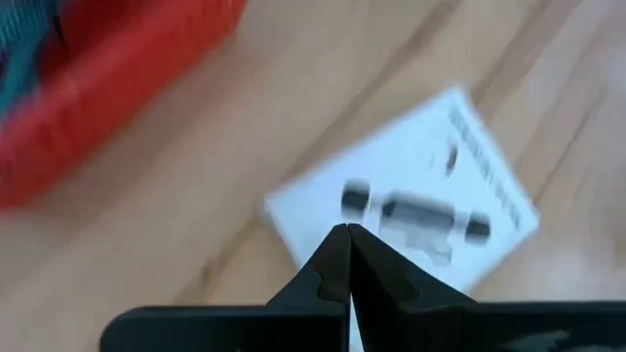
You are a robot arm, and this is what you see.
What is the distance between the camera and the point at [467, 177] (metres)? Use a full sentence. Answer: Relative to the camera, the point at [467, 177] sits at a depth of 0.170 m.
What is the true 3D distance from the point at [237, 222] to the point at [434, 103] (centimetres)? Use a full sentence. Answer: The actual distance between the point at [237, 222] and the point at [434, 103] is close to 12.3 cm.
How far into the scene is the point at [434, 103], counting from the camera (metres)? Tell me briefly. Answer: The depth of the point at [434, 103] is 0.175 m.
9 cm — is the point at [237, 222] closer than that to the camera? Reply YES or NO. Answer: NO.
